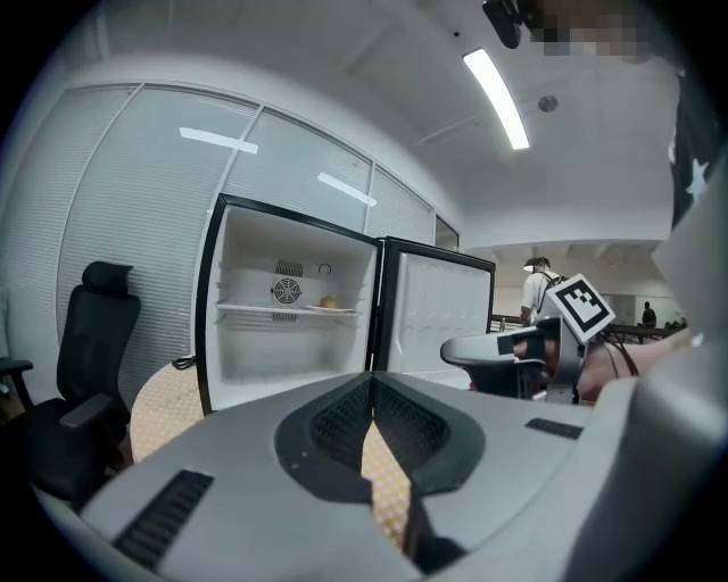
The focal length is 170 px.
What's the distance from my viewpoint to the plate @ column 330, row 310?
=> 1.5 feet
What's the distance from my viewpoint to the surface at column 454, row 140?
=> 6.5 feet
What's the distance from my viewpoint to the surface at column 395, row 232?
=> 5.5 feet
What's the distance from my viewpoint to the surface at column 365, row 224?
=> 4.7 feet
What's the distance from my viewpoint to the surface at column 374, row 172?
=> 4.9 feet
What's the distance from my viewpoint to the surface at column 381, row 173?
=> 5.1 feet
